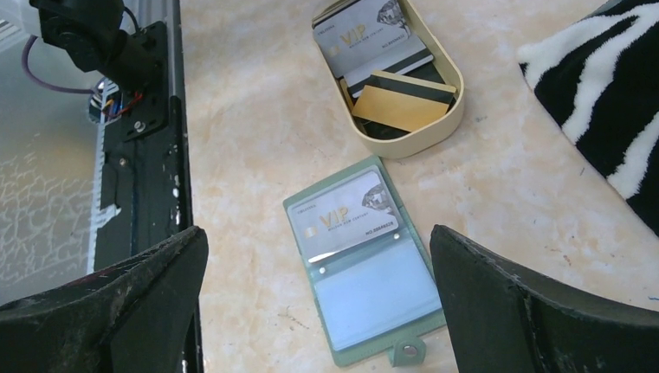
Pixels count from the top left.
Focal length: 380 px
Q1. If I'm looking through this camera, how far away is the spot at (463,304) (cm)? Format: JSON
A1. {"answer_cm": 11.5}

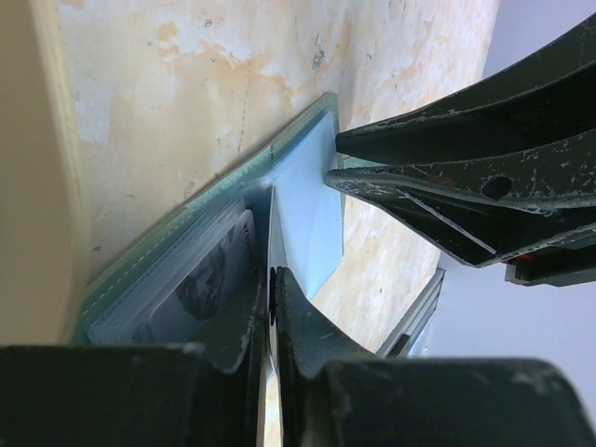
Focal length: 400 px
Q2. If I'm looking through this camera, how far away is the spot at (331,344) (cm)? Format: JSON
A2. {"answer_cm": 8.0}

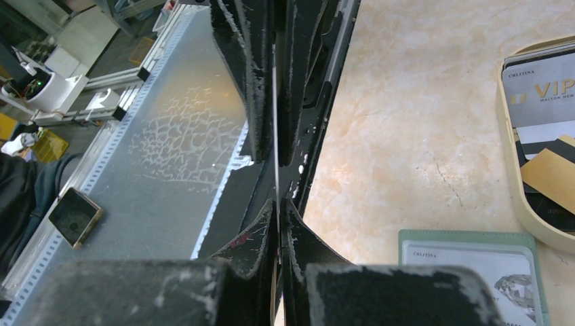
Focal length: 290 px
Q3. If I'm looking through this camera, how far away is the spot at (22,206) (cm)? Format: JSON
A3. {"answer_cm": 82.4}

